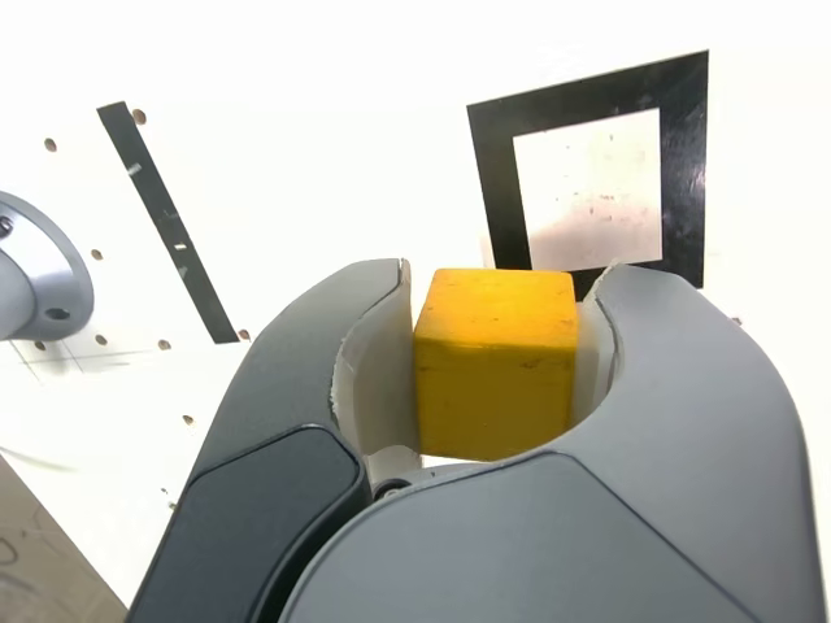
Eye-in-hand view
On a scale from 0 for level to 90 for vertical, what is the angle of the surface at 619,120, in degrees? About 0°
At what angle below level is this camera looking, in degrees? About 58°
